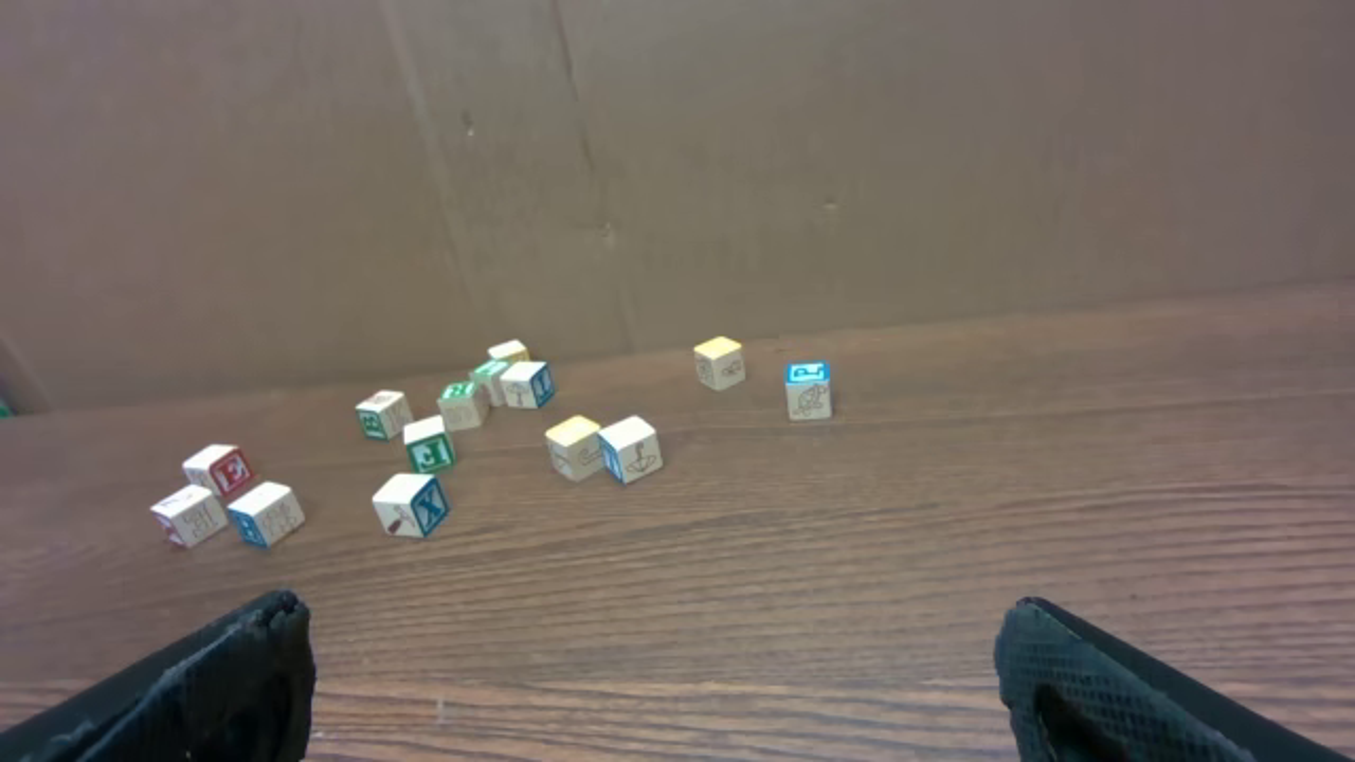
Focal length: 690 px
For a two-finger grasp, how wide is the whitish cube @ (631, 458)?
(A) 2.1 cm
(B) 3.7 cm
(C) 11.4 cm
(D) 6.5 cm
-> (B)
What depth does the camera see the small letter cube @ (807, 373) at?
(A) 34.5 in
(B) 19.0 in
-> (B)
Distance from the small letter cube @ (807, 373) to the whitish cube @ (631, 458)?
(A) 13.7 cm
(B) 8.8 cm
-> (A)
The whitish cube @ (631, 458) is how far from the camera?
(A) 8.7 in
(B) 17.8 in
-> (B)
